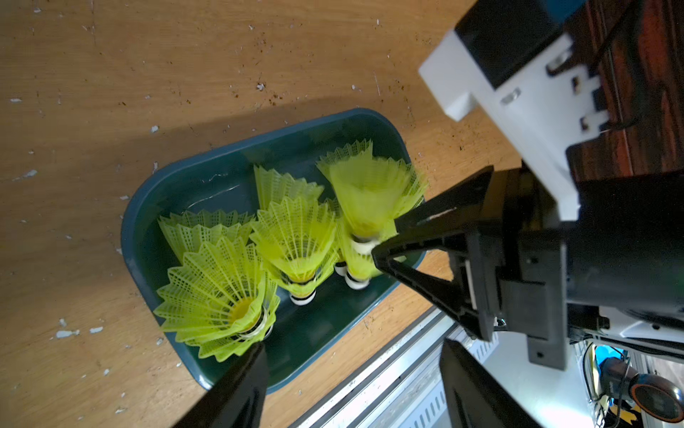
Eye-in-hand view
> Given the gripper's current pointing direction, how far ahead of the fingertips is the neon yellow-green shuttlecock at x=276, y=184 in cm? A rough figure will do.
Estimated 13 cm.
> sideways + vertical offset from gripper axis to the neon yellow-green shuttlecock at x=276, y=184
(Unit: cm) A rough figure will do.
6 cm to the left and 2 cm up, then it's aligned.
> Quick one: fingertip distance to the motion-blurred shuttlecock at x=293, y=235 in cm? A rough figure will do.
About 11 cm from the motion-blurred shuttlecock at x=293, y=235.
